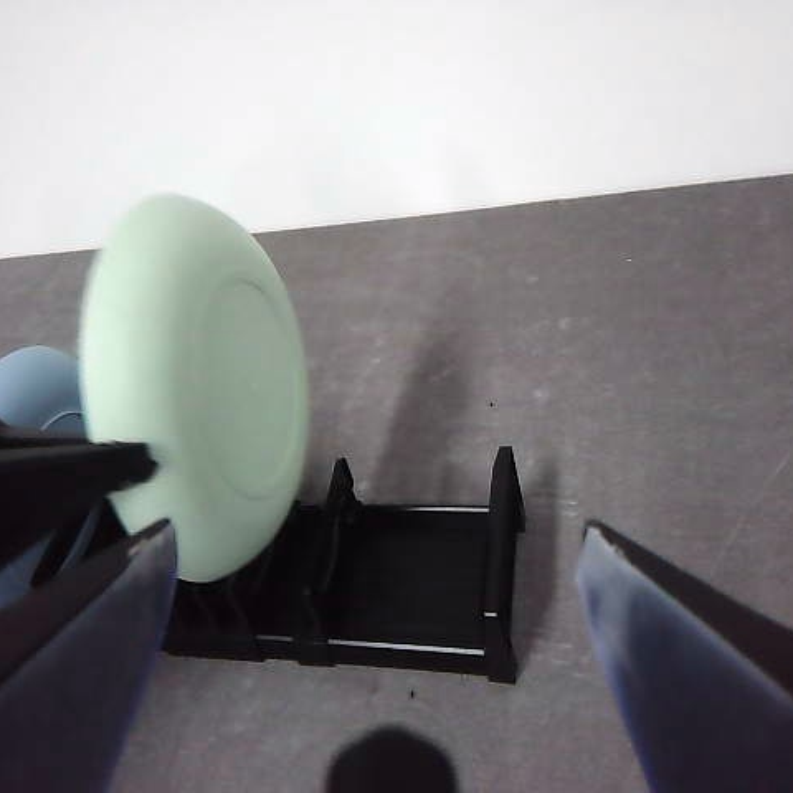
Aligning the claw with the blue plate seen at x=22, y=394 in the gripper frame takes 21.7 cm to the left and 9.2 cm down.
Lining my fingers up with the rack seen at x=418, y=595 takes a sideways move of 2.7 cm to the right.
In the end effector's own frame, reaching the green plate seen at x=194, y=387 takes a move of 8.8 cm to the left, 5.3 cm down and 21.6 cm forward.
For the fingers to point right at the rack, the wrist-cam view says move down.
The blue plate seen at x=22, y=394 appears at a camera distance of 45.6 cm.
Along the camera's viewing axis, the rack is 49.4 cm out.
